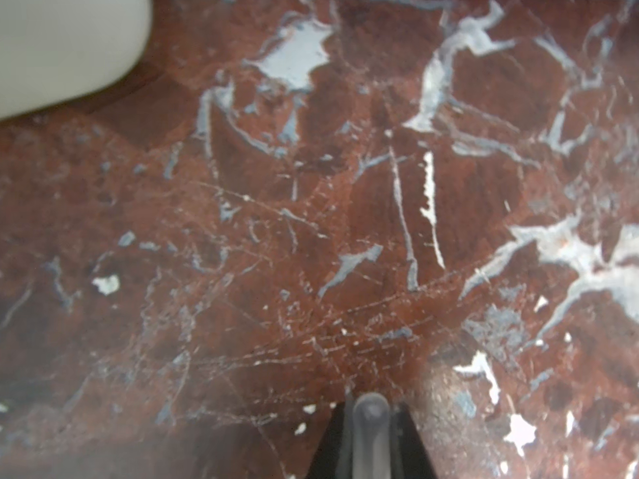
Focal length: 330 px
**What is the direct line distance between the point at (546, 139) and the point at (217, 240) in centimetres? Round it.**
10

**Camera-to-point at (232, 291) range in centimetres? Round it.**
10

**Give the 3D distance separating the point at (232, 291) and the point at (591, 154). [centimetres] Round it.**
11

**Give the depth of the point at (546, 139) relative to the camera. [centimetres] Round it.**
9

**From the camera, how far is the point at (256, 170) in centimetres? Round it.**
10

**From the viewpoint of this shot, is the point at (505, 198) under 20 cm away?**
yes

